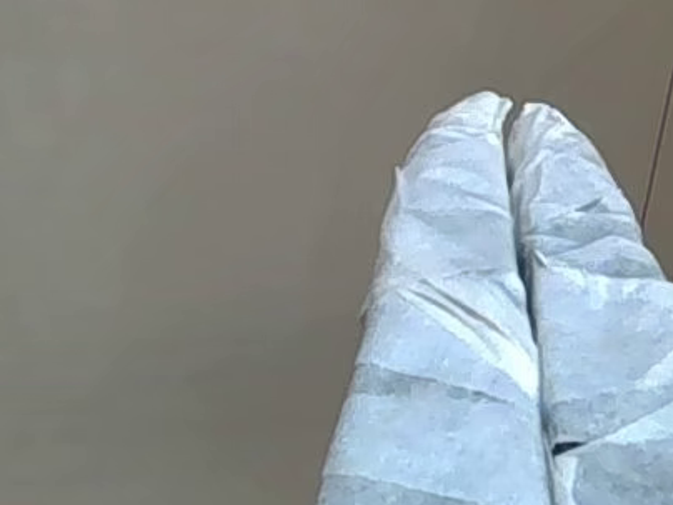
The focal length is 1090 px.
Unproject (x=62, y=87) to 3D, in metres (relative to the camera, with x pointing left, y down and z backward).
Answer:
(0.140, -0.086, -0.568)

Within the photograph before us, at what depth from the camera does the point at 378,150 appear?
0.633 metres

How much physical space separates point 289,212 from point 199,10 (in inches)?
6.09

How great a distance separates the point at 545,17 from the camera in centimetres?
58.4

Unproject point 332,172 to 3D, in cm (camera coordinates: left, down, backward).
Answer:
(0.1, -4.8, -64.2)

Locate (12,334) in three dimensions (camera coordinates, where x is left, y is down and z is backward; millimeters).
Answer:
(202, 50, -700)

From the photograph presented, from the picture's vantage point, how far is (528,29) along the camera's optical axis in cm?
58.8

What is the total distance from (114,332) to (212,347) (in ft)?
0.218

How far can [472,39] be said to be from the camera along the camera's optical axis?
58.7 centimetres

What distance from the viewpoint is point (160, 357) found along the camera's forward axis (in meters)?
0.742

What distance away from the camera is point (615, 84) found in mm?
627

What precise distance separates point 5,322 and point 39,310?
2.2 centimetres

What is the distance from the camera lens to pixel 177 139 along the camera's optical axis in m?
0.604

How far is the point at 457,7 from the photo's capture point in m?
0.568

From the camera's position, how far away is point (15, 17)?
1.750ft
